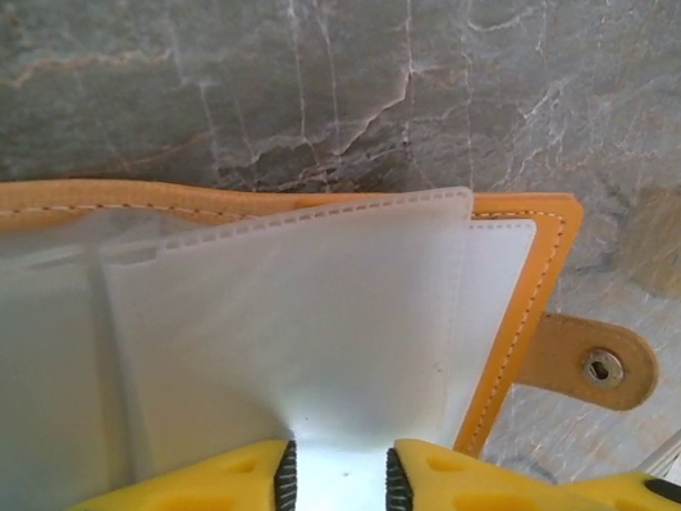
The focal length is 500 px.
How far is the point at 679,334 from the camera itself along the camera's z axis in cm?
31.5

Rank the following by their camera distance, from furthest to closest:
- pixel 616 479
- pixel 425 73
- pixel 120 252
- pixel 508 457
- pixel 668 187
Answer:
pixel 508 457
pixel 668 187
pixel 616 479
pixel 425 73
pixel 120 252

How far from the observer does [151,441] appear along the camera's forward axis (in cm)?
7.3

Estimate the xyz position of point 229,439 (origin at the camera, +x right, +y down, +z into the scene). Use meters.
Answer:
(-0.018, 0.031, 0.082)

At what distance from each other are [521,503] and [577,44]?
0.098m

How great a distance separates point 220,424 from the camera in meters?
0.079

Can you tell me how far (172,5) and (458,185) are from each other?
68 mm

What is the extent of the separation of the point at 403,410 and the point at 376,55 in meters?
0.066

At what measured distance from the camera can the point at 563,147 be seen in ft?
0.426

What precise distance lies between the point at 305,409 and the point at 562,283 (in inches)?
4.44

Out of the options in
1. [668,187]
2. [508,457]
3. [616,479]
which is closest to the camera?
[616,479]

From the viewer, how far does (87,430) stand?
0.067m

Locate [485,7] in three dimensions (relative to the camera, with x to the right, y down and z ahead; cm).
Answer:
(2.6, -4.4, 9.2)

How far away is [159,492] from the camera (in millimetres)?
68

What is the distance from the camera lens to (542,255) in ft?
0.305

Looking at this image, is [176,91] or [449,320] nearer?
[176,91]

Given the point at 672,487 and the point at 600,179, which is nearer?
the point at 672,487

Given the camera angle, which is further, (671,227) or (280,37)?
(671,227)

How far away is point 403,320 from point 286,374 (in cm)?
2.3

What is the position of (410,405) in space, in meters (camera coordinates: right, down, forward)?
(0.014, 0.030, 0.101)

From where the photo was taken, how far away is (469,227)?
0.085 m

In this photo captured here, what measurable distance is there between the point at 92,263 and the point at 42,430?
2.4 cm

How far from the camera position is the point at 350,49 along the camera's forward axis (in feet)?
0.256
